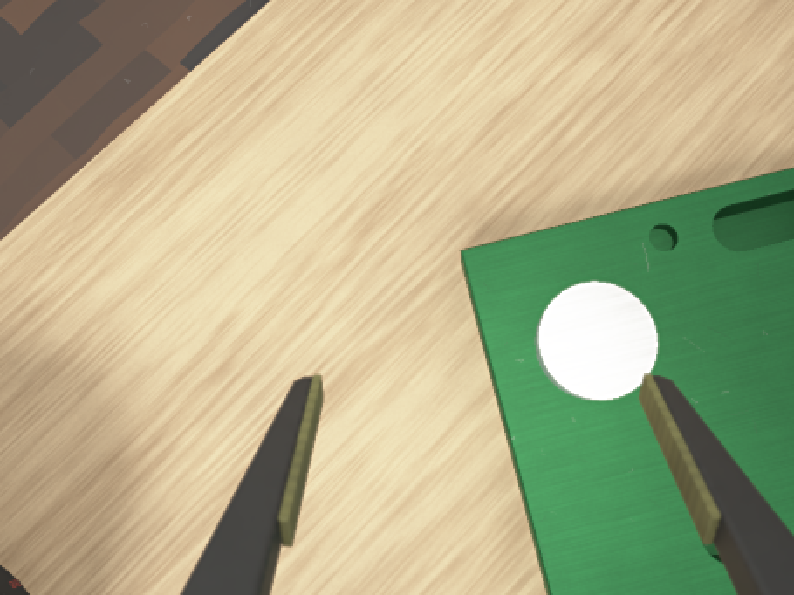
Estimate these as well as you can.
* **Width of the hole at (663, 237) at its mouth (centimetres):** 0.8
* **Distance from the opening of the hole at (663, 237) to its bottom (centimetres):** 0.5
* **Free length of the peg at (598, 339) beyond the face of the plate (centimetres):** 1.0
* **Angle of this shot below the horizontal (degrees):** 79
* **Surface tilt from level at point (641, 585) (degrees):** 0
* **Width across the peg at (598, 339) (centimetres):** 2.8
